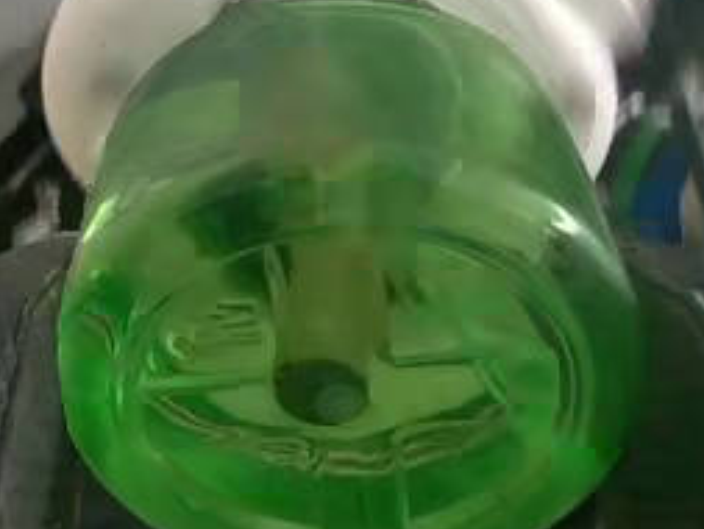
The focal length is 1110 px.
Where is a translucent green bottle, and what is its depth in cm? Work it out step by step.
Position in the image: (354, 346)
Edges: (68, 288), (627, 288)
Size in pixels = 627 - 68 = 559 px
Real size ≈ 3.8 cm
Depth = focal length · real size / size in pixels = 1110 · 3.8 / 559 = 7.5 cm
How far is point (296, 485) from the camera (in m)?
0.083
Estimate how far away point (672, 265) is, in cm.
8.2
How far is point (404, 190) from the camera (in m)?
0.070
